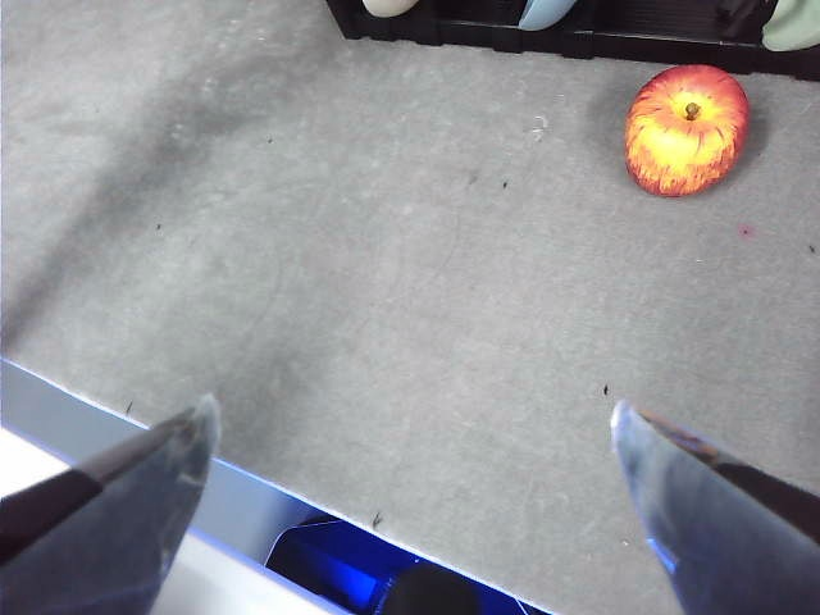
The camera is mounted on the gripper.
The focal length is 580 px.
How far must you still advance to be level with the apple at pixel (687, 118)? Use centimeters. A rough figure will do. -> 24 centimeters more.
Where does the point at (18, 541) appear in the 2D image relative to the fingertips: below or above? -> In the 2D image, the point at (18, 541) is below the fingertips.
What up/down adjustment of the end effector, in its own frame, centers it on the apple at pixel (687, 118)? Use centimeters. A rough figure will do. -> You'd move 5 centimeters up.
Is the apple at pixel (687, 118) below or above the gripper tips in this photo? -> In the photo, the apple at pixel (687, 118) is above the gripper tips.
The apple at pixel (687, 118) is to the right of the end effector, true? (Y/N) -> Y
